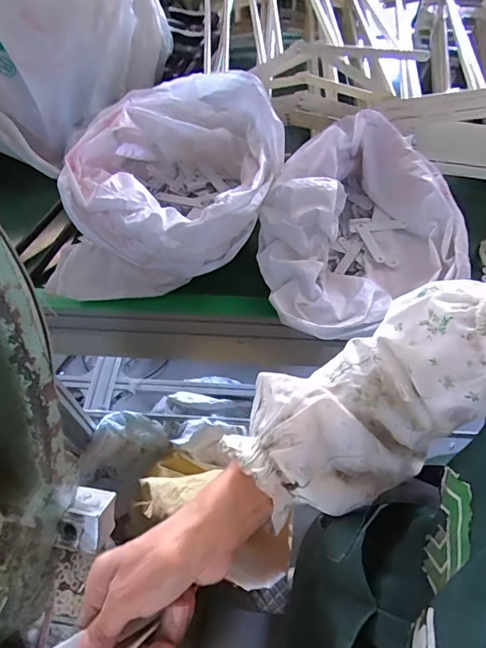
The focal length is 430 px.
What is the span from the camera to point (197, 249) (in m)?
0.63

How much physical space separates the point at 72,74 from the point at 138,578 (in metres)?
0.94

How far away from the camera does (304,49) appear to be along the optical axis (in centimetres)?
73.1

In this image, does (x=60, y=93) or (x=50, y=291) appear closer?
(x=50, y=291)

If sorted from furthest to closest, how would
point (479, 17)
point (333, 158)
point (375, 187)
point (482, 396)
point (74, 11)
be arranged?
point (479, 17), point (74, 11), point (375, 187), point (333, 158), point (482, 396)

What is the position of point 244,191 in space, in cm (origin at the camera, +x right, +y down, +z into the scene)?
(0.2, -18.5, 59.8)

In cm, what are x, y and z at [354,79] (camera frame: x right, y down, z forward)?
(20.2, -44.1, 77.3)

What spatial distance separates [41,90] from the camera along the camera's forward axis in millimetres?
872

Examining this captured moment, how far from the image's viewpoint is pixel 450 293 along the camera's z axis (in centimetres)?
29.1

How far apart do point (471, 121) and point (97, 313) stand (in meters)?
0.74

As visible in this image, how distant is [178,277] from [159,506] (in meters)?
0.68

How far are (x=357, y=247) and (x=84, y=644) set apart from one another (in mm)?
638

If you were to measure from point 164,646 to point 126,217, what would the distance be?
18.71 inches

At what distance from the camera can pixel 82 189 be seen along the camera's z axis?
2.053 feet

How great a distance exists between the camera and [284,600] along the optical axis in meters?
1.10

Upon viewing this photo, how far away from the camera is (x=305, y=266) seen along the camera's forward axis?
0.61 m

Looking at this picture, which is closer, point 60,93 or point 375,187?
point 375,187

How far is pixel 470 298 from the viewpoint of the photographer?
28.7 cm

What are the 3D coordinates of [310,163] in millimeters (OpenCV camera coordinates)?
(107, -252, 675)

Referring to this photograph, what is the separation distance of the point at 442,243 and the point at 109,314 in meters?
0.55

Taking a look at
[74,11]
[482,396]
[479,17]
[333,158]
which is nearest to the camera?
[482,396]

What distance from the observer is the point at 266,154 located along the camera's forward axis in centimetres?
69.8

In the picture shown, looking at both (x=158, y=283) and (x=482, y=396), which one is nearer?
(x=482, y=396)
